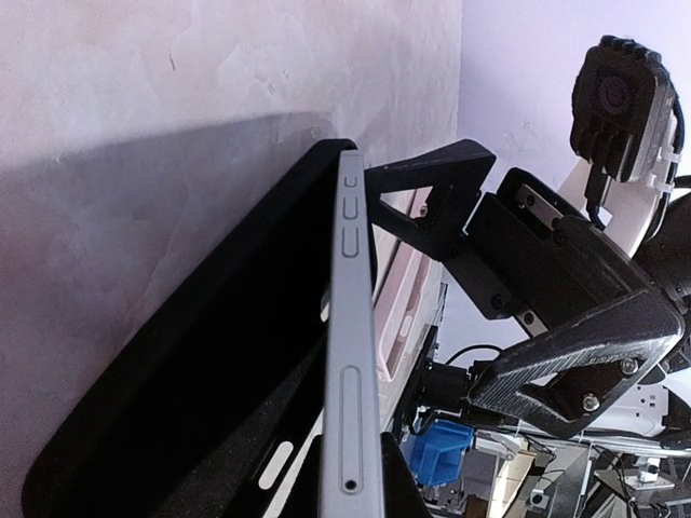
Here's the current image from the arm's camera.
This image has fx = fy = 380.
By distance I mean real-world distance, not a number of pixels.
Question: Tell me the distance between the spot at (454,263) and the spot at (631,163).
Answer: 4.2in

Question: What's the distance from my viewpoint to the spot at (464,96)?
Answer: 20.8in

Question: Is the spot at (187,316) nearer the camera than the spot at (454,263), or is it the reverse?
Answer: The spot at (187,316)

Question: Farther one, the spot at (631,163) or the spot at (180,468)?
Answer: The spot at (631,163)

Question: Find the distance between the spot at (654,168) and the camera.
Answer: 4.7in

Question: What's the depth of the spot at (233,433) in this frame?
Answer: 3.6in

